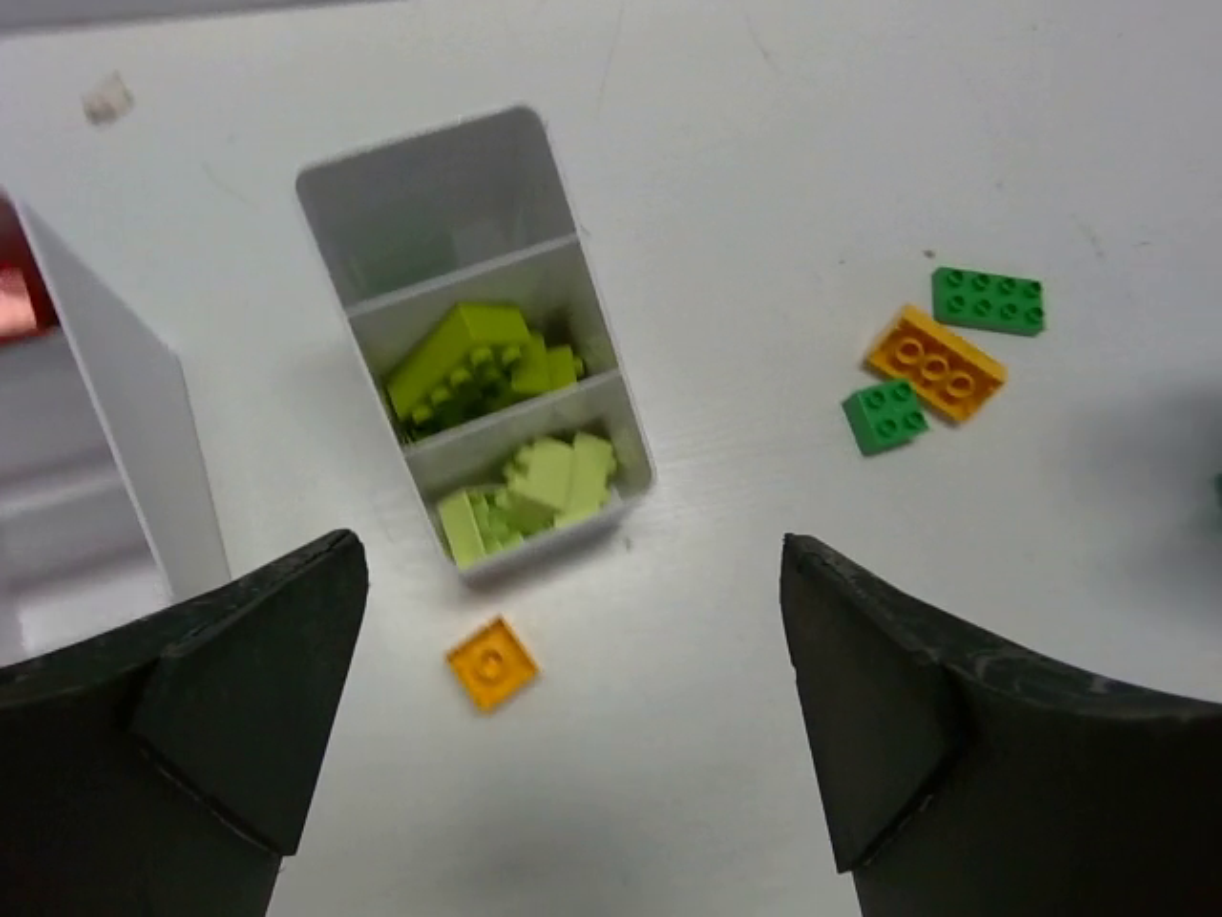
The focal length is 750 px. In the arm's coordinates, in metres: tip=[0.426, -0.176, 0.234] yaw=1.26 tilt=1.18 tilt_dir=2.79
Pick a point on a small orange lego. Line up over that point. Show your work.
Small orange lego: pixel (493, 663)
Spot straight below the gripper: (537, 634)
Error right in the image ≈ -0.019 m
Error up in the image ≈ -0.015 m
Image right, in the arm's axes = (cos(yaw), sin(yaw)) = (cos(1.26), sin(1.26)) = (0.306, 0.952)
Image up, in the arm's axes = (-sin(yaw), cos(yaw)) = (-0.952, 0.306)
Move = error right × image right + error up × image up = -0.019 × (0.306, 0.952) + (-0.015) × (-0.952, 0.306) = (0.008, -0.023) m
New position = tip + move = (0.426, -0.176) + (0.008, -0.023) = (0.434, -0.199) m
Distance to move = √(0.008² + (-0.023)²) = 0.024 m
Already lined up (within 0.02 m)? 0.024 ≥ 0.02, so no
